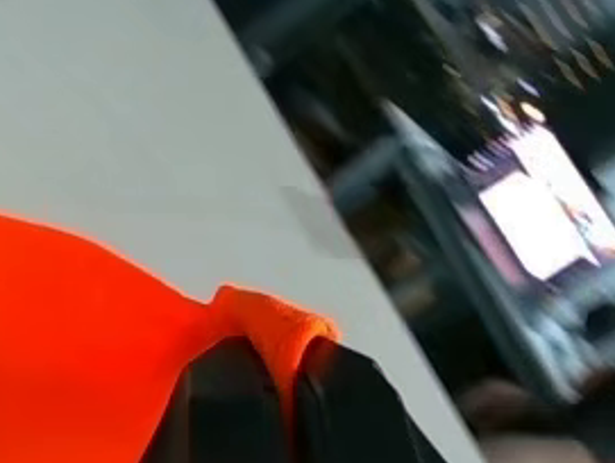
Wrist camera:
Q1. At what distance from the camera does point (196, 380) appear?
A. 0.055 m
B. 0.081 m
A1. B. 0.081 m

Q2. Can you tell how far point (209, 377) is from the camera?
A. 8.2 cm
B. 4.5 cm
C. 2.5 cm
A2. A. 8.2 cm

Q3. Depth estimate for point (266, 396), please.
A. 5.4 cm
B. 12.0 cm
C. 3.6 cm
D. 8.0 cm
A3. D. 8.0 cm

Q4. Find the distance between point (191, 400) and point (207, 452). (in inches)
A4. 0.3 in

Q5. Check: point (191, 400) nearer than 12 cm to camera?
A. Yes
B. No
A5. A. Yes

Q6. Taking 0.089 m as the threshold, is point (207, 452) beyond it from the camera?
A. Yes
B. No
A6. B. No

